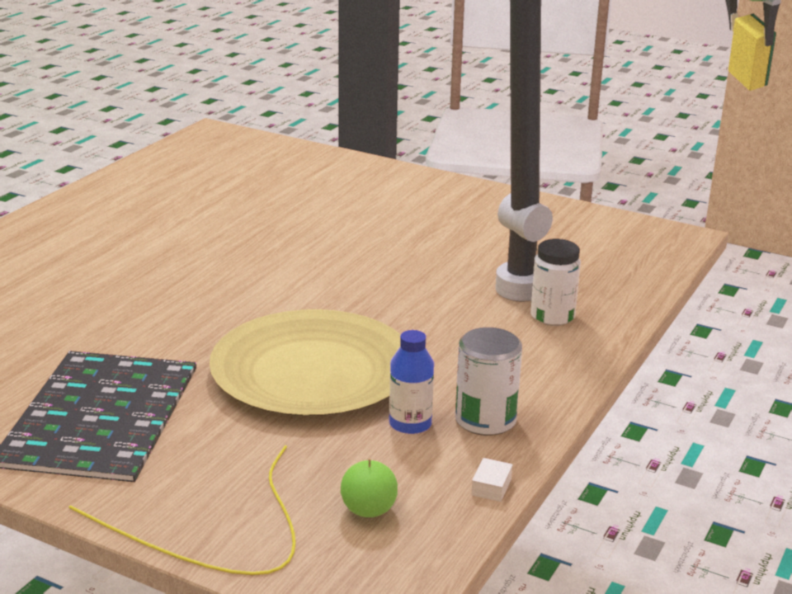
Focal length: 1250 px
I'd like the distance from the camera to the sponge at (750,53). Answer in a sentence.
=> The sponge at (750,53) has a depth from the camera of 1.85 m.
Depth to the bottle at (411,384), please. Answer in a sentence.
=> The camera is separated from the bottle at (411,384) by 1.44 m.
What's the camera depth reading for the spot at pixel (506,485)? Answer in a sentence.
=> Along the camera's viewing axis, the spot at pixel (506,485) is 1.38 m out.
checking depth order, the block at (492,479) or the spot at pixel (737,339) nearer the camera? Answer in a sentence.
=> Looking at the block at (492,479) and the spot at pixel (737,339), the camera sits closer to the block at (492,479).
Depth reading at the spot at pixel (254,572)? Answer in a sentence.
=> Looking through the camera, the spot at pixel (254,572) is about 1.24 m away.
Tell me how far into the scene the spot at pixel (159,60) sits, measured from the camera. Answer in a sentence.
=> The z-distance from the camera to the spot at pixel (159,60) is 5.31 m.
